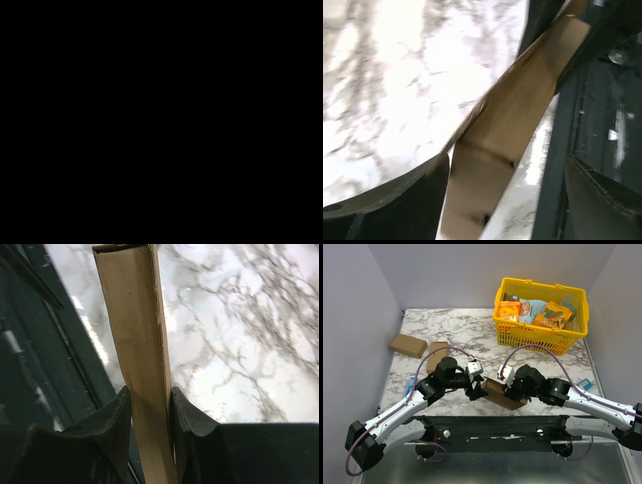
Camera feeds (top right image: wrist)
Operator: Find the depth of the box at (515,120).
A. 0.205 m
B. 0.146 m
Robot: B. 0.146 m
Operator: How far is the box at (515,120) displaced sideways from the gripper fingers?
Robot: Right 0.006 m.
